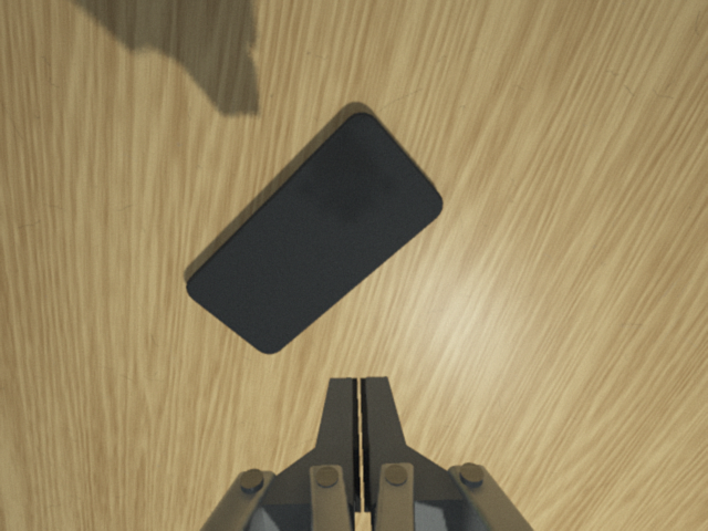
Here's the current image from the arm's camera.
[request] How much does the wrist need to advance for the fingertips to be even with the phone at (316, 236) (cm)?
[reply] 10.9 cm
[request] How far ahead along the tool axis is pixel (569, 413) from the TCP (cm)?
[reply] 12.9 cm
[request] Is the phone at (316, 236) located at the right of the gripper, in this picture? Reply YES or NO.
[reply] NO
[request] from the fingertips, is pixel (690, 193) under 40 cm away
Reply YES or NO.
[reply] YES
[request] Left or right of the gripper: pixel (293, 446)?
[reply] left
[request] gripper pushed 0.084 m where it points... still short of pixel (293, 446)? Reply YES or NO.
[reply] YES
